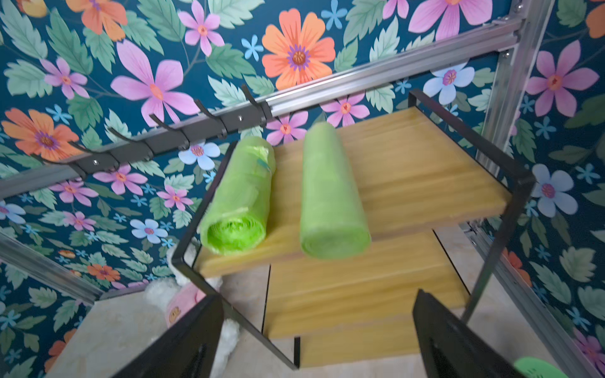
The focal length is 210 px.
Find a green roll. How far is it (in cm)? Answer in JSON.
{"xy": [335, 232], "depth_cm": 14.4}
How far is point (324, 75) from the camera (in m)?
0.367
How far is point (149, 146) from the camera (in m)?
0.385
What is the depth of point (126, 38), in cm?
31.6
